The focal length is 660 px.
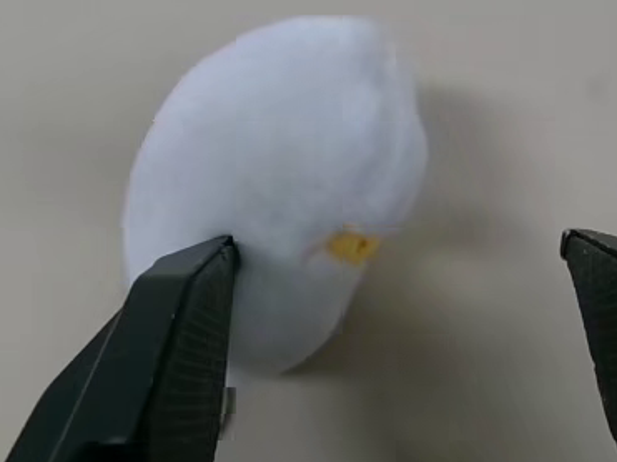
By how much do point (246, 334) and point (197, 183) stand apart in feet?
0.081

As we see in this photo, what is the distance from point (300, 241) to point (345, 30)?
0.111ft

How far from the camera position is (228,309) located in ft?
0.290

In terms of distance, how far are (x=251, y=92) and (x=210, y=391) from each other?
0.145 ft

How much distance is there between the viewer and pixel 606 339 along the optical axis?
0.289ft

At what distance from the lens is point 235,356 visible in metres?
0.106

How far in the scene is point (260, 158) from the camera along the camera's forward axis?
0.096 metres

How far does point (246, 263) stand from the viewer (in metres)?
0.098

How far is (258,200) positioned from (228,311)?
0.018 m

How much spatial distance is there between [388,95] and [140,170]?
1.64 inches

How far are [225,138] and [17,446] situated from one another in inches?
2.01

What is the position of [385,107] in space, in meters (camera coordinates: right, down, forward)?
(0.011, -0.019, 0.097)

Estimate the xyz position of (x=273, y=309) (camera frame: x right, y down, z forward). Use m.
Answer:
(-0.005, 0.012, 0.101)

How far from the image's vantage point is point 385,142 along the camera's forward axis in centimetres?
9.5

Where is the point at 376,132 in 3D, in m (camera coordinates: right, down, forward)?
(0.010, -0.015, 0.095)

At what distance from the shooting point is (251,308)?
0.331ft

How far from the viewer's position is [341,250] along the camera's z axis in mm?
99

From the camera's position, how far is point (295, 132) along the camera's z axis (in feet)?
0.313
